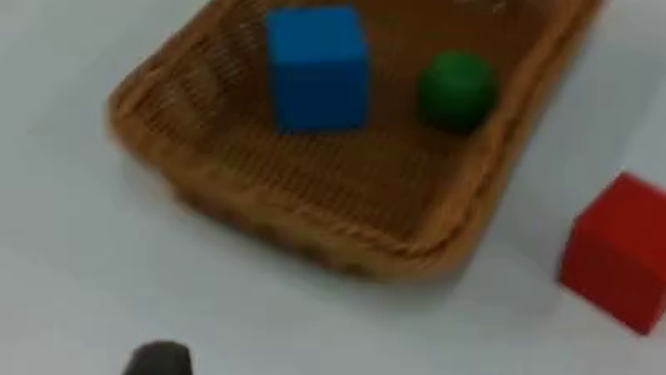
the green ball camera depth	21.6 inches
the blue cube at <317, 65> width	2.1 inches
distance from camera to the red cube at <635, 252>	18.3 inches
